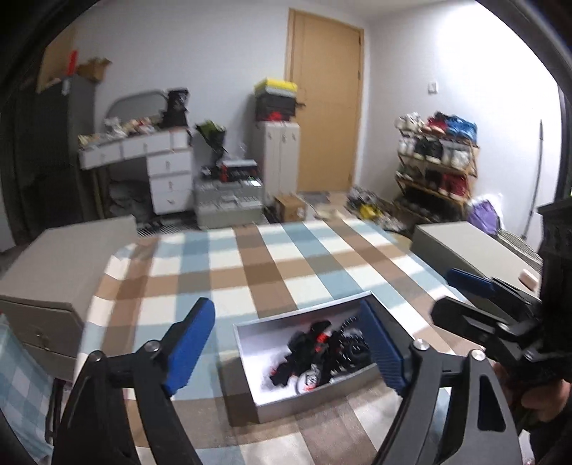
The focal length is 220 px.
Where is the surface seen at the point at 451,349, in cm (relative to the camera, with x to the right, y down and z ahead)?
(25.3, 16.1, 23.8)

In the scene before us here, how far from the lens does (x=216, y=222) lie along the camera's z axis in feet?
4.649

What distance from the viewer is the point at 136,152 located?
1.189 meters

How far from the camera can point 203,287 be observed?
1.164 ft

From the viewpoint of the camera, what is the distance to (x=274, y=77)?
1.626 meters

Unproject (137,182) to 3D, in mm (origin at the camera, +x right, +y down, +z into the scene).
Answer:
(-1288, -538, 1528)

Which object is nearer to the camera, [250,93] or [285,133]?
[285,133]

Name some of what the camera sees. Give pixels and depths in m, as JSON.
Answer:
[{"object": "checked tabletop", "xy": [250, 272], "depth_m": 0.403}, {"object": "grey box", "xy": [304, 401], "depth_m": 0.162}]

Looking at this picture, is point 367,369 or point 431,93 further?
point 431,93

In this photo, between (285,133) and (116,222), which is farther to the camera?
(285,133)

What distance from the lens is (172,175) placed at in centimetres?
140.1

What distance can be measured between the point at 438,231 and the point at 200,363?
2.043 ft

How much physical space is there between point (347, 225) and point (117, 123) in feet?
5.772

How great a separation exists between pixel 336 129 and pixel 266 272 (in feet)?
7.174

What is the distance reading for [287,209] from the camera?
4.920 ft

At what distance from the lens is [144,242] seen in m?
0.456

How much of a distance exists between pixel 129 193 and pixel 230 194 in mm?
943

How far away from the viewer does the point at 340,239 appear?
0.534 meters
